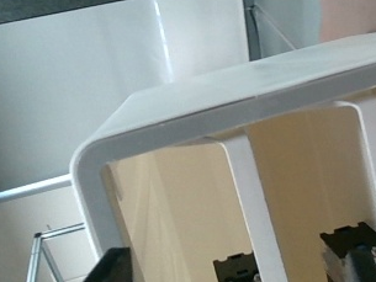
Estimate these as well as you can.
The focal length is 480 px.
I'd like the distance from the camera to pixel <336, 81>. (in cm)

20.9 centimetres

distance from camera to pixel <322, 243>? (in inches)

11.2 inches

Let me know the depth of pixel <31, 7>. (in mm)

2646 millimetres

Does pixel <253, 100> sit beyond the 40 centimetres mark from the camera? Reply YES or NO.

NO

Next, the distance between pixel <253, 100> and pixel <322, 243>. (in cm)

12.2 centimetres

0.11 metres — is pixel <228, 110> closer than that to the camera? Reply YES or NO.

NO

